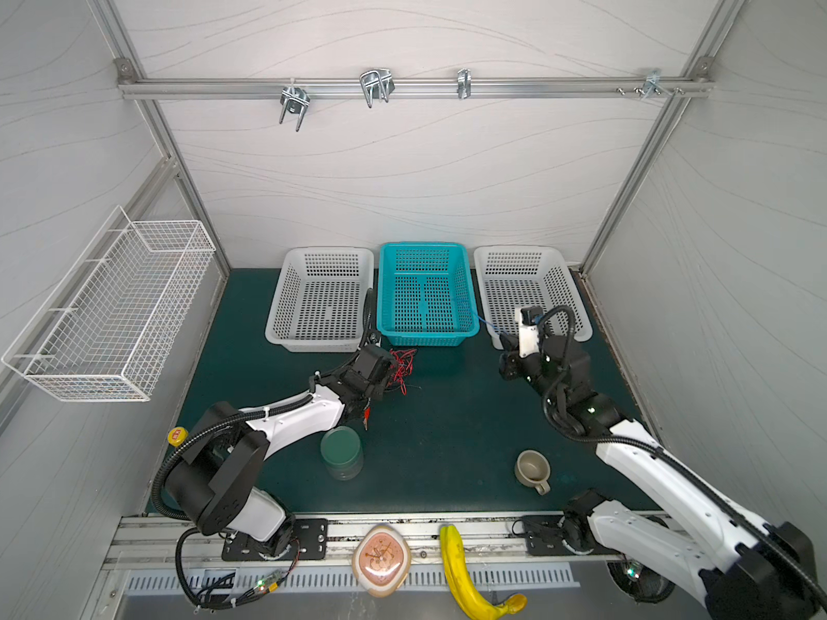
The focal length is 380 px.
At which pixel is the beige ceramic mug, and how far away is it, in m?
(533, 467), 0.841 m
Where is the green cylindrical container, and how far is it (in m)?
(342, 455), 0.752 m
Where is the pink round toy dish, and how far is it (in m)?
(382, 560), 0.704 m
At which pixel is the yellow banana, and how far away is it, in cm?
(454, 561), 67.9 cm
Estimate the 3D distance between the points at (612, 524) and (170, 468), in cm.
65.7
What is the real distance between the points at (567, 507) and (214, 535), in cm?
59.2
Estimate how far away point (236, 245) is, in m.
1.20
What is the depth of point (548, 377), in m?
0.61
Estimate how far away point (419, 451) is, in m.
0.88
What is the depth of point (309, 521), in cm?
76.9
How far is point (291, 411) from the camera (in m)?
0.53
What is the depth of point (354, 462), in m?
0.76
